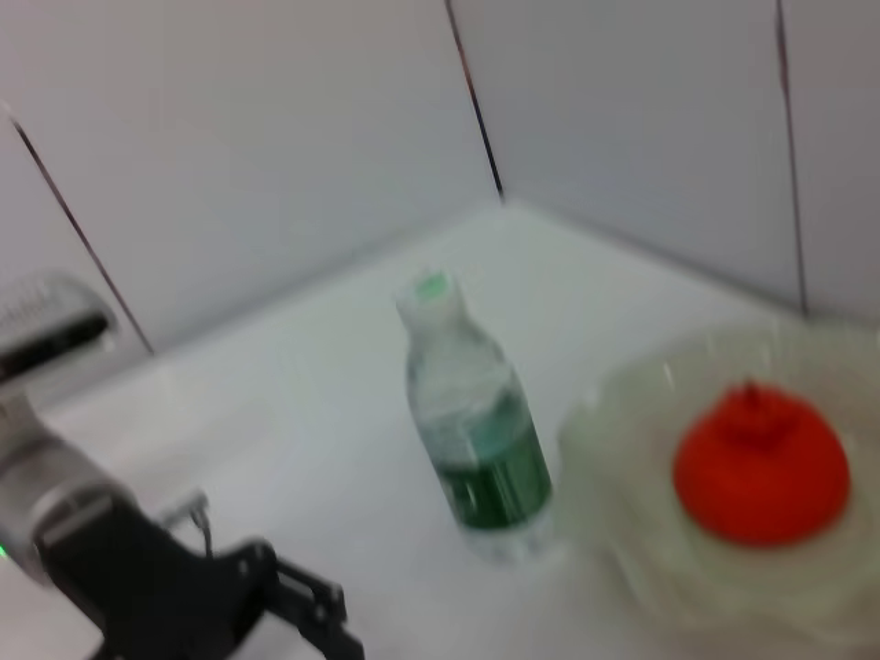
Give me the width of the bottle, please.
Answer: 58 mm
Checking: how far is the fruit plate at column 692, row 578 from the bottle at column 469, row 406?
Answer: 144 mm
